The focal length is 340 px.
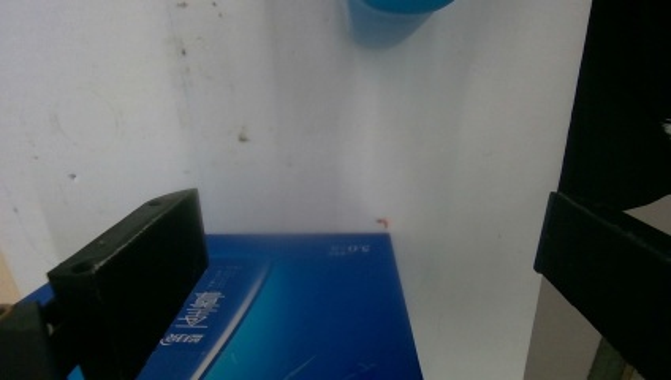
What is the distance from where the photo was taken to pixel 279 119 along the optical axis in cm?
27.0

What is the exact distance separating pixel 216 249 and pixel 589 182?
31.2 cm

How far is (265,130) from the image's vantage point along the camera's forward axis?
27.3cm

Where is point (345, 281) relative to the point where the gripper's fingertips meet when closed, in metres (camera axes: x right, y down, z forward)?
(-0.003, 0.054, 0.118)

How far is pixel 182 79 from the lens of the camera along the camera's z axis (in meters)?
0.262

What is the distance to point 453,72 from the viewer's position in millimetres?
254

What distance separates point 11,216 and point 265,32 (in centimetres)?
28.2

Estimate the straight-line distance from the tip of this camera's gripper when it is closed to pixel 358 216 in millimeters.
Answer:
183

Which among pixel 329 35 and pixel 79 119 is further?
pixel 79 119

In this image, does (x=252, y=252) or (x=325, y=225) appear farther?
(x=325, y=225)

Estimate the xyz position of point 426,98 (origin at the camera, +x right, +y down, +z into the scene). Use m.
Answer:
(0.069, -0.070, 0.261)

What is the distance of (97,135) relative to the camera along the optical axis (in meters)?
0.278

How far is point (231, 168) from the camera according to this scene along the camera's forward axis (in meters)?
0.284

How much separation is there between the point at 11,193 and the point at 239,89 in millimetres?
228

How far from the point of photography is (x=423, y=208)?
0.291 meters

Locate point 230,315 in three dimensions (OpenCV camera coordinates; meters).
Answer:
(-0.062, 0.074, 0.202)

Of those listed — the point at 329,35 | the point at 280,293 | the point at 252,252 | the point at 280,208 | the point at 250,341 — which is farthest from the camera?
the point at 280,208

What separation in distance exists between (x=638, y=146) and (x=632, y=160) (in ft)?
0.039

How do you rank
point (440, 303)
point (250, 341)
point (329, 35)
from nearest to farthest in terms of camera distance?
point (250, 341), point (329, 35), point (440, 303)

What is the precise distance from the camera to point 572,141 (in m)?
0.270

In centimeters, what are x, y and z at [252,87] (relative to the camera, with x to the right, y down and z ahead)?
(-6.4, -7.8, 26.2)

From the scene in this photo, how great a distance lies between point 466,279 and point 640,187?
0.161 metres

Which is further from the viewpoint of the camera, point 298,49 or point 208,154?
point 208,154

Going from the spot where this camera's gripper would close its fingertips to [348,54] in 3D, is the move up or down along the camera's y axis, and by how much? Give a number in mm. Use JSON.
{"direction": "up", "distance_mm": 107}

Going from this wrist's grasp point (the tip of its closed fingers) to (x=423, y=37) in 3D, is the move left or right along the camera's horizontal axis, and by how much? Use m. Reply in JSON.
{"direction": "right", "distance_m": 0.053}

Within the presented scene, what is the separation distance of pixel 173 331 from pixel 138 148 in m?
0.162

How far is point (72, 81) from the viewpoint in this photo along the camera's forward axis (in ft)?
0.869
